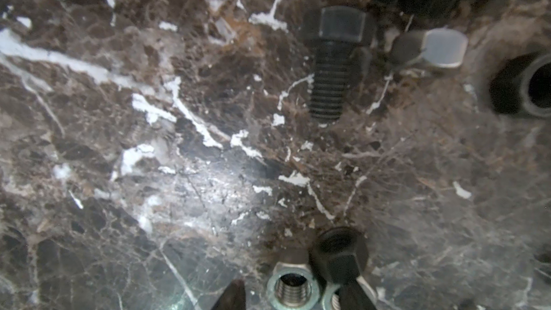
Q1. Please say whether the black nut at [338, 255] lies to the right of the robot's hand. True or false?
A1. true

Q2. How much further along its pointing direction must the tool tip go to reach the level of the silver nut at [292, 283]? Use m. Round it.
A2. 0.01 m

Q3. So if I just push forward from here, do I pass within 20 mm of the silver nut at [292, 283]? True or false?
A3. true

